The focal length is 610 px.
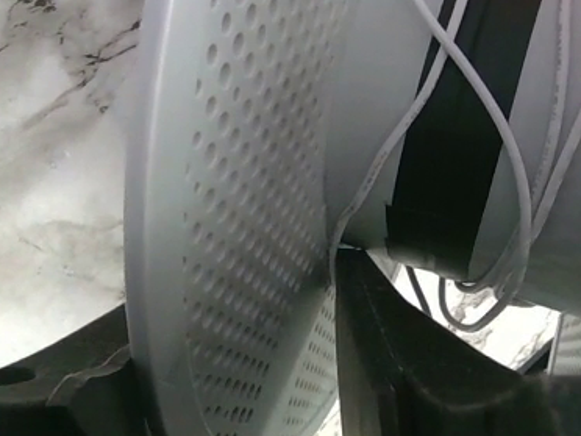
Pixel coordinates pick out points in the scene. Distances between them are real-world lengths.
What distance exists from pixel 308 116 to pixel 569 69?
0.05 meters

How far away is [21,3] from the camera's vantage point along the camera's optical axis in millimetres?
156

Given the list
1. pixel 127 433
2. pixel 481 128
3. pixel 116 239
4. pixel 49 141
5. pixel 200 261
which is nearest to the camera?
pixel 127 433

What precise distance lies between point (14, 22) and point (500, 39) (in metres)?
0.12

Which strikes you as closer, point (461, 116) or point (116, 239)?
point (461, 116)

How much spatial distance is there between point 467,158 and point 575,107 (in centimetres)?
2.2

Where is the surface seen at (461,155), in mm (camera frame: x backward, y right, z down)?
(-120, 34, -12)

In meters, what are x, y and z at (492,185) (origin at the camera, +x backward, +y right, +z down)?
(-0.120, 0.040, -0.007)

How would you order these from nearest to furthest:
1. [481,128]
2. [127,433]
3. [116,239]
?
1. [127,433]
2. [481,128]
3. [116,239]

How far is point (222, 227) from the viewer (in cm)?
9.7

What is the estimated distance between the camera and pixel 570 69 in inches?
4.35

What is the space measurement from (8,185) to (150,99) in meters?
0.12

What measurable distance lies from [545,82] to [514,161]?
1.6cm

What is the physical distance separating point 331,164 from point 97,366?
6.7 cm

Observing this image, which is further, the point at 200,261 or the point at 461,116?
the point at 461,116

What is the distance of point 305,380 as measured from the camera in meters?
0.15

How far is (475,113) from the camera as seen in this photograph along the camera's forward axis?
11.7 centimetres

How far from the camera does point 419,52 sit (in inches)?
4.69

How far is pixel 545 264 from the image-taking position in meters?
0.12

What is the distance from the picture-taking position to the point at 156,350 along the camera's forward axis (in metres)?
0.09

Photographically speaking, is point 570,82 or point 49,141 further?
point 49,141

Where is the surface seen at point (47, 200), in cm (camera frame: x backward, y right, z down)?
(-18.0, -7.1, -0.5)

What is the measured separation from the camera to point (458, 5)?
0.382 ft
